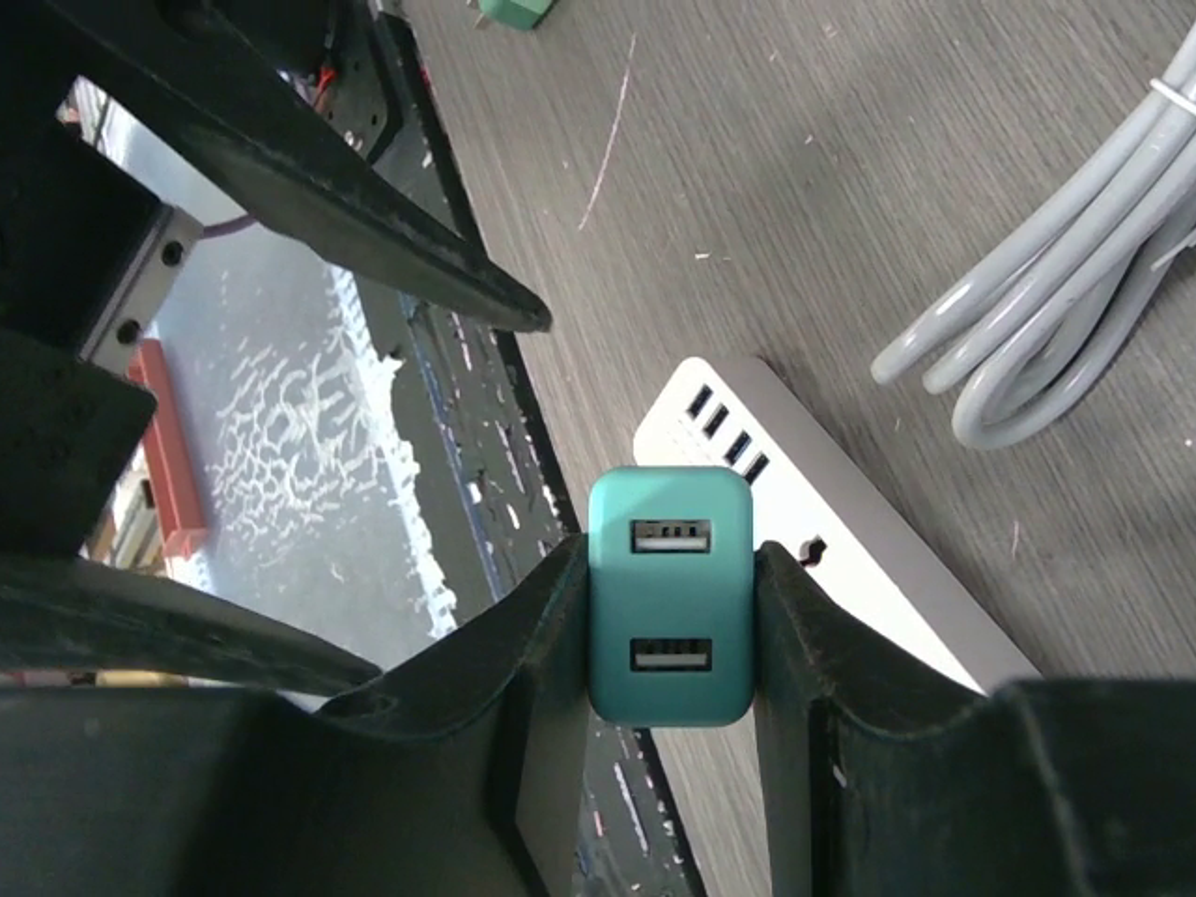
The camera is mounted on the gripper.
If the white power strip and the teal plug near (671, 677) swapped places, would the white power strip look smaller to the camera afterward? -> no
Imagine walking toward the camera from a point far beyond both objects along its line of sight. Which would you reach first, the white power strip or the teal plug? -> the white power strip
